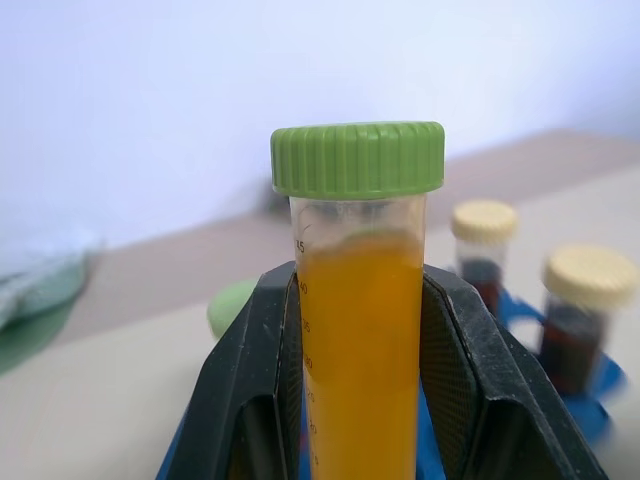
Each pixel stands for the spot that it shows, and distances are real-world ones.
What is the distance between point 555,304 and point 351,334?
142 millimetres

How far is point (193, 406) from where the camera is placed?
0.186ft

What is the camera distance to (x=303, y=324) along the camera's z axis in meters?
0.09

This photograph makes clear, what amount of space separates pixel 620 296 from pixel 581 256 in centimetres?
2.4

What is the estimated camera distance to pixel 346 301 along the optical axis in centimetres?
7.6

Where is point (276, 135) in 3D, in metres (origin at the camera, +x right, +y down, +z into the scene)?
(-0.008, -0.020, 0.073)

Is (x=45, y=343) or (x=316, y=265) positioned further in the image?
(x=45, y=343)

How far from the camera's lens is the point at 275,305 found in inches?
2.95

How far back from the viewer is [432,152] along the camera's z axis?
0.07 metres

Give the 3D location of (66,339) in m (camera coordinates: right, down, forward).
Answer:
(-0.252, 0.099, 0.388)

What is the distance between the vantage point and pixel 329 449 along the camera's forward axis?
0.301 feet

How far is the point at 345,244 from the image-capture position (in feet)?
0.24

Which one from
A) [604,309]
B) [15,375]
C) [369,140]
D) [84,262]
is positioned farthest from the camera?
[84,262]

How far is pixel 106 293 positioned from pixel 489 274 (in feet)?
1.36

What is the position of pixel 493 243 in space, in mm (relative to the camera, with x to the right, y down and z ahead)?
(95, 2, 218)

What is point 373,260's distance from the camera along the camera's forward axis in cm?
7.4

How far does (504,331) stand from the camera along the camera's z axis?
66 mm

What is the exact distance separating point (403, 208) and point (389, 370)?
34 mm

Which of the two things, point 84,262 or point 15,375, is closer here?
point 15,375

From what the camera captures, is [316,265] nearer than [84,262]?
Yes

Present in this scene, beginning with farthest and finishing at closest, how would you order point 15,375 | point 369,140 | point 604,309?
point 15,375
point 604,309
point 369,140

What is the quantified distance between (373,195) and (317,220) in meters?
0.01

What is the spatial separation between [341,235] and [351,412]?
0.133 ft
